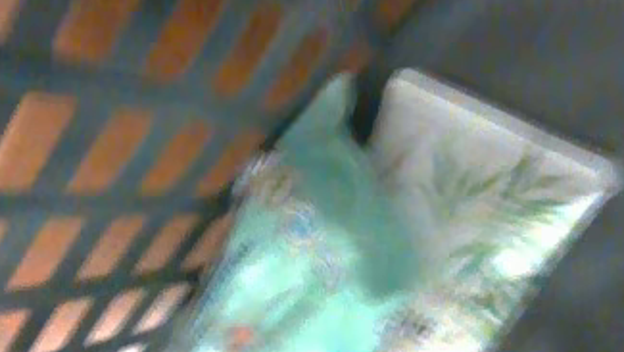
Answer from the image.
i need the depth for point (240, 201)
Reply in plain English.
About 195 mm.

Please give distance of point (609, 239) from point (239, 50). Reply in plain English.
Roughly 122 mm in a straight line.

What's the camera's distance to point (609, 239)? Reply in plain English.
About 186 mm.

